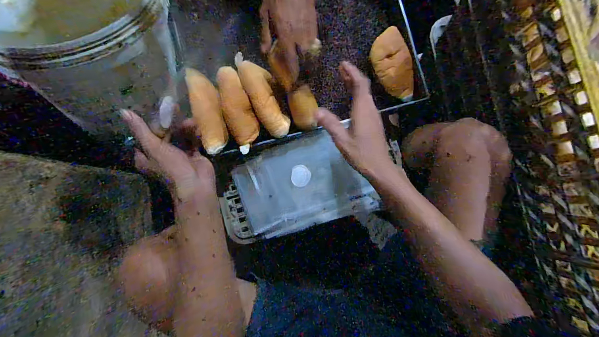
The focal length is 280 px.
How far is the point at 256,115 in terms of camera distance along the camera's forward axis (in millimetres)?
539

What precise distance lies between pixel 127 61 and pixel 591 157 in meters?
0.668

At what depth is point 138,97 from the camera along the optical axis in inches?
20.06

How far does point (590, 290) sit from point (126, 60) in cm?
74.3

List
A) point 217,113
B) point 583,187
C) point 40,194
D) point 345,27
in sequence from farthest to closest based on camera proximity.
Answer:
1. point 345,27
2. point 217,113
3. point 40,194
4. point 583,187

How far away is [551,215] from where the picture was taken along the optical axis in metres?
0.360

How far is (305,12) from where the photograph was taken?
43.8 cm

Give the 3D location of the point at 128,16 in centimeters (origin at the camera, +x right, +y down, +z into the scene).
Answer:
(-29.0, -25.9, 46.9)

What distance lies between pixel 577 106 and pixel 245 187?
504 millimetres

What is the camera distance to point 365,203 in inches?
21.18

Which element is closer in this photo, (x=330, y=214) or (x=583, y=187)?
(x=583, y=187)

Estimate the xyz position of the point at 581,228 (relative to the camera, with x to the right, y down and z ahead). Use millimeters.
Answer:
(331, 70, 325)

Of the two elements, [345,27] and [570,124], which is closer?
[570,124]

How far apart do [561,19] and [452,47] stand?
223 millimetres

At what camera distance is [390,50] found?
560mm

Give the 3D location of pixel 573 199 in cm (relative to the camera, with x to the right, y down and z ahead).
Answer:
(32.2, 3.6, 32.5)

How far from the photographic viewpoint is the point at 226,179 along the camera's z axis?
608 millimetres

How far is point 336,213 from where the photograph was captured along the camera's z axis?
554 mm

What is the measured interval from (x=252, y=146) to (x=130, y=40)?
0.915 feet

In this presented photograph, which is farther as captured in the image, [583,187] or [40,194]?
[40,194]

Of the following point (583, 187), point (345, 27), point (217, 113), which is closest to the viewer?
point (583, 187)

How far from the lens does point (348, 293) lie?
0.517 meters

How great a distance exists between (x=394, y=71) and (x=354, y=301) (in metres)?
0.453
